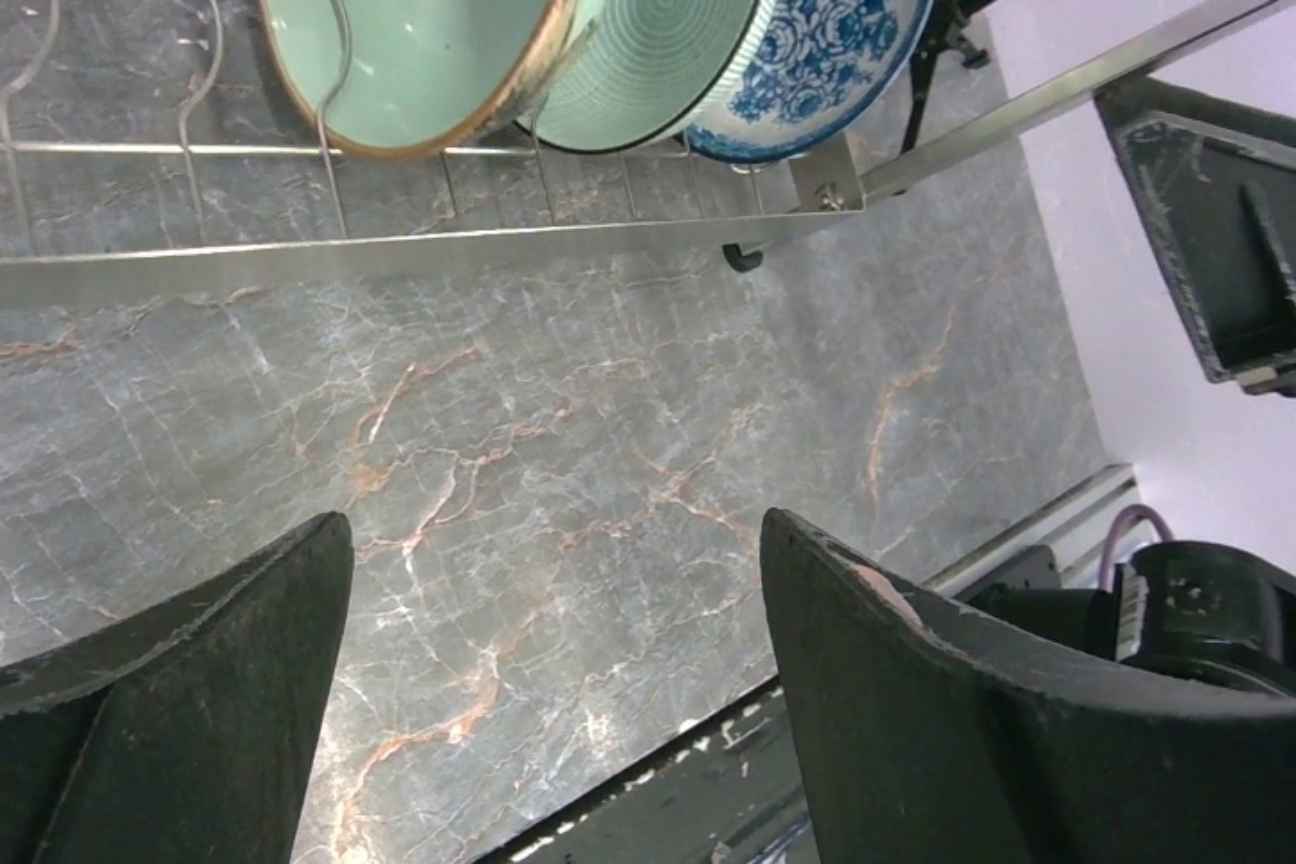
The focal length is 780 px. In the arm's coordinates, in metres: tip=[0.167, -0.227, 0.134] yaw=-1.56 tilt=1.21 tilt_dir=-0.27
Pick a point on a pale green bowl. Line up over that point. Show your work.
Pale green bowl: at (452, 63)
Where the gripper would land: (323, 568)
Offset right in the image ≈ 0.010 m
Offset up in the image ≈ 0.154 m
Image right, in the arm's axes = (cos(yaw), sin(yaw)) = (cos(-1.56), sin(-1.56)) = (0.011, -1.000)
Image up, in the arm's axes = (-sin(yaw), cos(yaw)) = (1.000, 0.011)
Move = offset right * image right + offset up * image up = 0.010 * (0.011, -1.000) + 0.154 * (1.000, 0.011) = (0.154, -0.008) m
Goal = tip + move = (0.167, -0.227) + (0.154, -0.008) = (0.321, -0.235) m
Length of the move = sqrt(0.154^2 + (-0.008)^2) = 0.154 m
Already lined up (within 0.02 m)? 0.154 >= 0.02, so no
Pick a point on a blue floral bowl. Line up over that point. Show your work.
Blue floral bowl: at (744, 126)
Where the gripper would land: (323, 568)
Offset right in the image ≈ 0.126 m
Offset up in the image ≈ 0.168 m
Image right, in the arm's axes = (cos(yaw), sin(yaw)) = (cos(-1.56), sin(-1.56)) = (0.011, -1.000)
Image up, in the arm's axes = (-sin(yaw), cos(yaw)) = (1.000, 0.011)
Move = offset right * image right + offset up * image up = 0.126 * (0.011, -1.000) + 0.168 * (1.000, 0.011) = (0.169, -0.124) m
Goal = tip + move = (0.167, -0.227) + (0.169, -0.124) = (0.336, -0.351) m
Length of the move = sqrt(0.169^2 + (-0.124)^2) = 0.210 m
Already lined up (within 0.02 m)? 0.210 >= 0.02, so no
